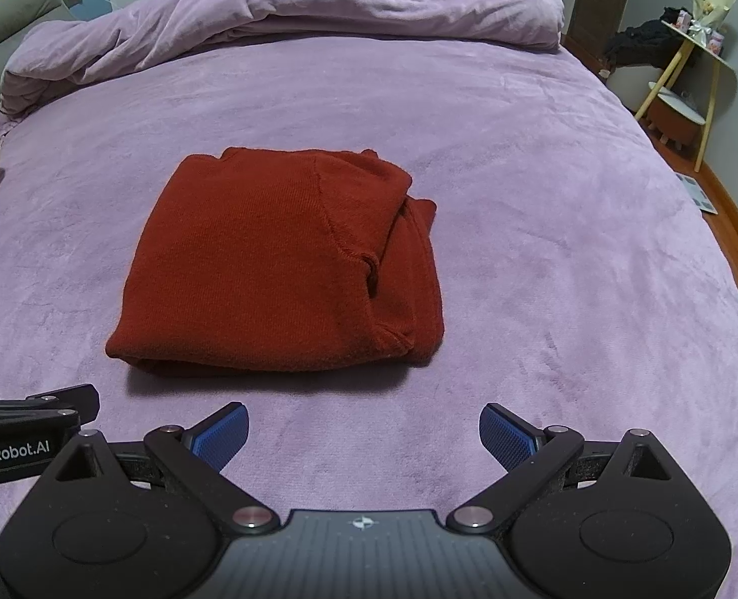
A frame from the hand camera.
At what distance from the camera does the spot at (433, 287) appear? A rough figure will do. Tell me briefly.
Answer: About 0.27 meters from the camera.
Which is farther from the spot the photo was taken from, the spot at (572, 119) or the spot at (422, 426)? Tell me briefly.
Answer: It's the spot at (572, 119).
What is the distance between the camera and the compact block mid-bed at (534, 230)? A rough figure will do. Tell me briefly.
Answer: 0.34 meters.
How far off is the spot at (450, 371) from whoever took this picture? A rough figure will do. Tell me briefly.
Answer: It's roughly 0.26 meters from the lens.
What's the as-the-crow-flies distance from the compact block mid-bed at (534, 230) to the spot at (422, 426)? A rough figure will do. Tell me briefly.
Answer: approx 0.23 meters
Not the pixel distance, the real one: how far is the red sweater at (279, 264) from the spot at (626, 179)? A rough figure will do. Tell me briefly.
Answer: Around 0.46 meters.
